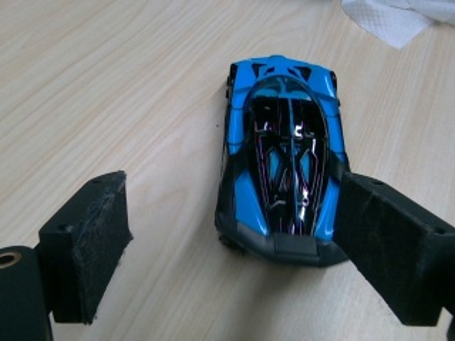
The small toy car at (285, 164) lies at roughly 0.147 meters from the camera.
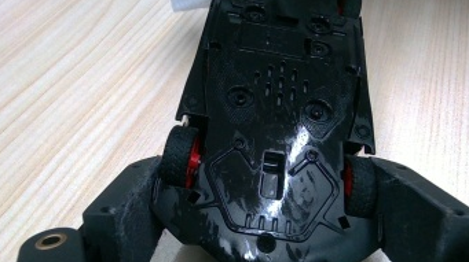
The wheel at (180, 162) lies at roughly 0.084 meters from the camera.
